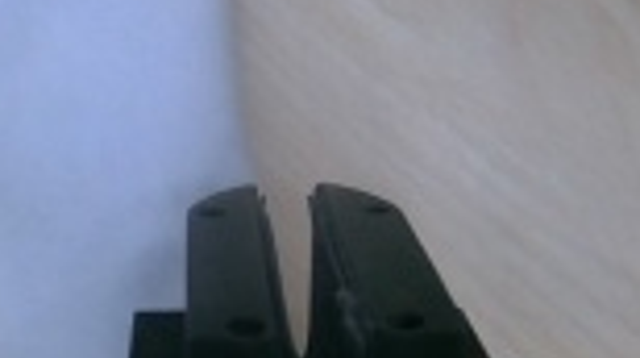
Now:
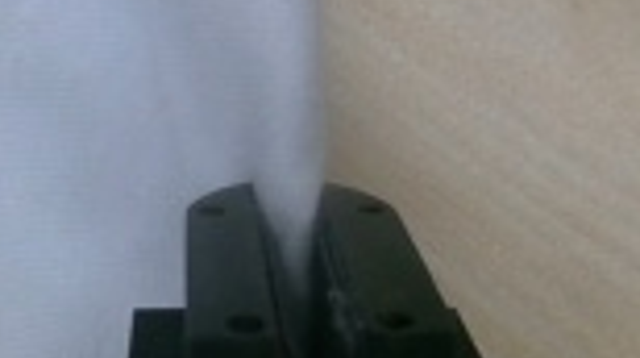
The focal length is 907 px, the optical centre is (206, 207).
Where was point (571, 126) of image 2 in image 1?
[504, 144]
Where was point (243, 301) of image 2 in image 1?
on the gripper
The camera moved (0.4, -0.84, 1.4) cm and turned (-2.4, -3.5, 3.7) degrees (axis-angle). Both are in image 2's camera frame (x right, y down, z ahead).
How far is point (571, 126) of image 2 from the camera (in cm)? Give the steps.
Same point in image 1: (504, 144)
Lens distortion: small
With the camera's turn undone = (504, 144) rotated by (2.4, 3.5, -3.7) degrees = (562, 82)
Parallax in y = 82 - 126 = -44 px
Pixels from centre = 82 - 207 = -125 px
Depth = (focal length * move down - pixels from centre * move ahead) / parallax = (907 * (-0.84) - (-125) * 1.4) / (-44) = (-761.88 - (-175)) / (-44) = -586.88 / (-44) = 13.3 cm
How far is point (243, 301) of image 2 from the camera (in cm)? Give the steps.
Same point in image 1: it moves with the camera, so can't triangulate
Depth: about 8.0 cm
